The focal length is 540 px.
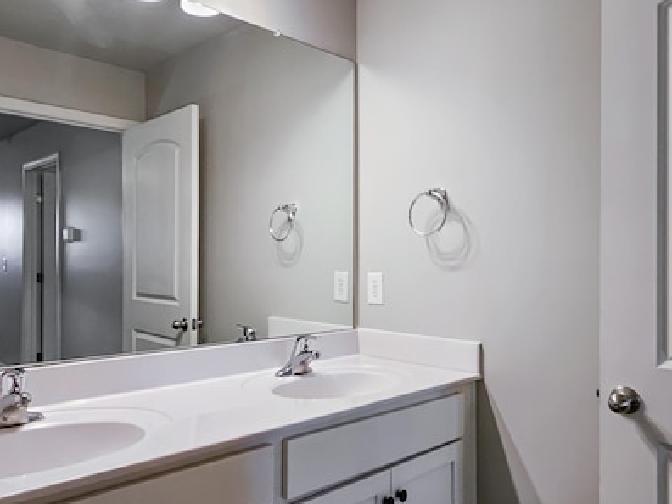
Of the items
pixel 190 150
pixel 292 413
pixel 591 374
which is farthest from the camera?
pixel 190 150

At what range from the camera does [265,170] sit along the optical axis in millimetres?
1898

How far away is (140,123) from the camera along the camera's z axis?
5.16ft

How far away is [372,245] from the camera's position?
1977mm

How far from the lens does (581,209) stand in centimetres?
146

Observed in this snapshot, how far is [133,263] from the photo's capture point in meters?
1.55

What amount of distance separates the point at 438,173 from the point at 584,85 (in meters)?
0.49

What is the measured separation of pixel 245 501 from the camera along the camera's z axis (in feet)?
3.45

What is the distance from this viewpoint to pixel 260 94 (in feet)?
6.18

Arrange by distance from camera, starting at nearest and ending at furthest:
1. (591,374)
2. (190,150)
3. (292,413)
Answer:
(292,413) → (591,374) → (190,150)

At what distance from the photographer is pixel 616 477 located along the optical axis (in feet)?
4.00

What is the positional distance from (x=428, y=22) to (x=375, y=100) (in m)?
0.32

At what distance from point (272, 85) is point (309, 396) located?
3.52 feet

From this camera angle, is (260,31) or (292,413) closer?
(292,413)

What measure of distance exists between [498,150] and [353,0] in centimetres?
89

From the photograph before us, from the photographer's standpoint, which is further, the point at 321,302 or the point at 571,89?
the point at 321,302

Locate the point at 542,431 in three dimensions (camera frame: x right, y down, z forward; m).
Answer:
(0.59, 0.51, 1.53)

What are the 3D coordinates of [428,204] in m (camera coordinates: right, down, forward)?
(0.31, -0.16, 1.79)

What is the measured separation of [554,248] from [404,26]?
3.11 feet

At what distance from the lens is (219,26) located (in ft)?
5.60

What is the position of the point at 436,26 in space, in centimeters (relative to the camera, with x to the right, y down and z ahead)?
(33, -74, 179)

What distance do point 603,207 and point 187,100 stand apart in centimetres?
123

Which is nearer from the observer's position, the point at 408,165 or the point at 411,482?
the point at 411,482
